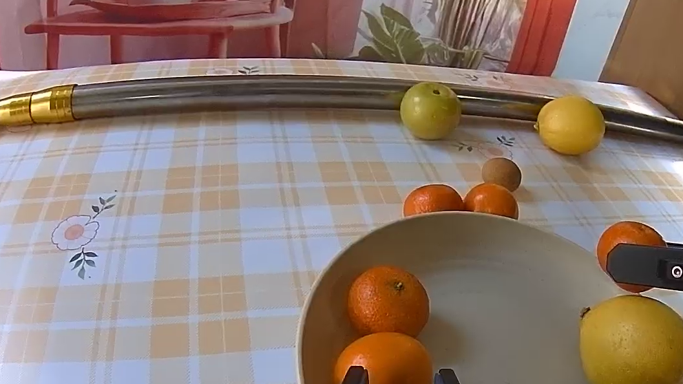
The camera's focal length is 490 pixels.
Q1. In terms of width, is the green round fruit at 430,108 smaller than 3 cm? Format: JSON
A1. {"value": false}

Q2. Going by the photo, to move the green round fruit at 430,108 to where the lemon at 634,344 is, would you go right or left? Format: JSON
A2. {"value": "right"}

Q3. For reaching the lemon, does the green round fruit at 430,108 go up or down in the picture? Format: JSON
A3. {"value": "down"}

Q4. To reach the green round fruit at 430,108, which is stationary, would the lemon move closer to the camera or farther from the camera? Format: JSON
A4. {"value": "farther"}

